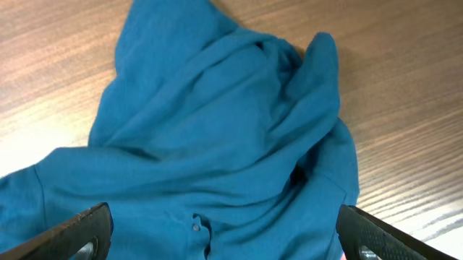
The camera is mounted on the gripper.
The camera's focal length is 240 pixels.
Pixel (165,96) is 1.7 in above the table.
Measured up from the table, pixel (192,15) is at 1.9 in.
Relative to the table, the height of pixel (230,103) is 1.6 in.
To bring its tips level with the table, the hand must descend 9.8 in.
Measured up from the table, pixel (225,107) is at 1.6 in.
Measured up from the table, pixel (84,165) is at 1.6 in.
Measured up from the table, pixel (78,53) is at 0.0 in.
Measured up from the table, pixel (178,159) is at 1.5 in.
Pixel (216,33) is 1.5 in above the table.
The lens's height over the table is 13.7 in.
